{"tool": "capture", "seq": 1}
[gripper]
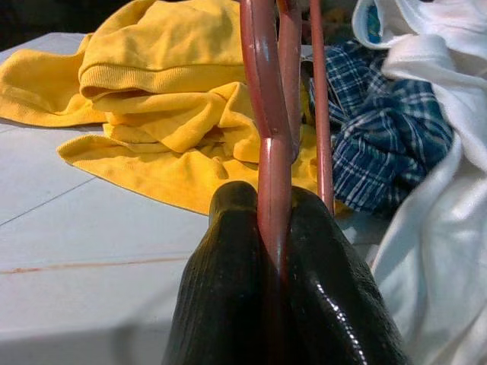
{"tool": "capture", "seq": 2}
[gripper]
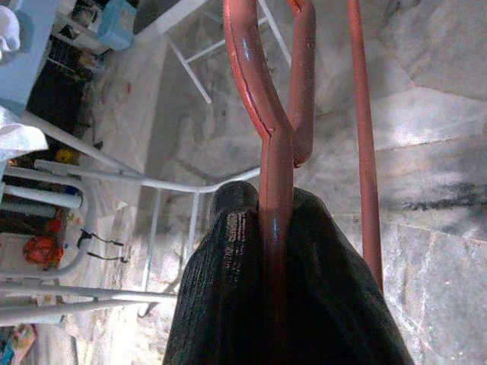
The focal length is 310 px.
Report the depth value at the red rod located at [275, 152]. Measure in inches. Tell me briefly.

It's 2.8 inches away.

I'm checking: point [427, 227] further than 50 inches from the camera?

No.

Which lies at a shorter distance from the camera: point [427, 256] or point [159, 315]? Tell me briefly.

Point [427, 256] is closest.

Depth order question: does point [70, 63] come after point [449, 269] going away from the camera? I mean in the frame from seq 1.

Yes.

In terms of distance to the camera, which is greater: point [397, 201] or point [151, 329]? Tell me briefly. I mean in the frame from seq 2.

Point [151, 329], I'd say.

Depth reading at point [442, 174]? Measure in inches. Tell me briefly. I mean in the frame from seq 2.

It's roughly 27.5 inches from the lens.

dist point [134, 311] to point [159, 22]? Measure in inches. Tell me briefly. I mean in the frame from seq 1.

It comes to 8.3 inches.

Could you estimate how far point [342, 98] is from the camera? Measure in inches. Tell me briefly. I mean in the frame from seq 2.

About 36.0 inches.

